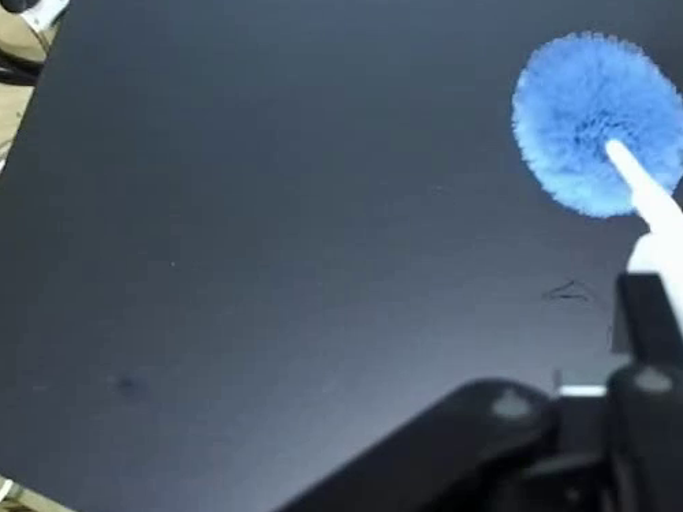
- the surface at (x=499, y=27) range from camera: 54 centimetres
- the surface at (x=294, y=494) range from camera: 69 centimetres
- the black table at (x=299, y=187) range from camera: 61 centimetres
